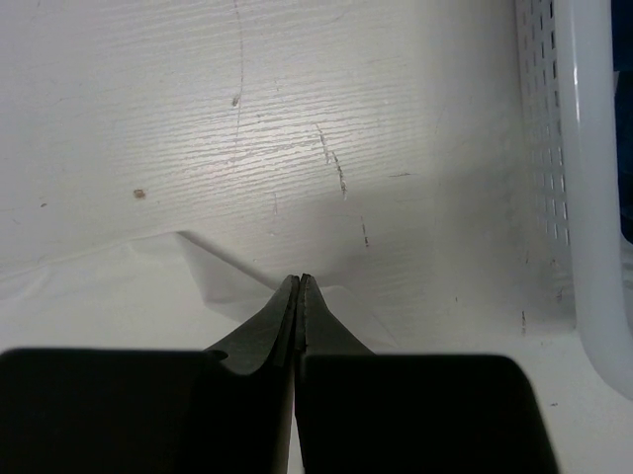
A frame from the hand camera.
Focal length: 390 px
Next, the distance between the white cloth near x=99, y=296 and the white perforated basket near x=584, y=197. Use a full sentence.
The distance of the white cloth near x=99, y=296 from the white perforated basket near x=584, y=197 is about 23.4 cm.

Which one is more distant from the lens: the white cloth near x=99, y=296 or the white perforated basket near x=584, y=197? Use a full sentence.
In terms of distance to the camera, between the white cloth near x=99, y=296 and the white perforated basket near x=584, y=197 the larger belongs to the white cloth.

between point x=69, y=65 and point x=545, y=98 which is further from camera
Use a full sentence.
From the camera's viewpoint, the farther of point x=69, y=65 and point x=545, y=98 is point x=69, y=65.

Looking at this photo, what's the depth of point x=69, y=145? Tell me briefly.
From the lens, point x=69, y=145 is about 20.8 cm away.

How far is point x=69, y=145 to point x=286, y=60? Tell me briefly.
The distance of point x=69, y=145 from point x=286, y=60 is about 12.6 cm.

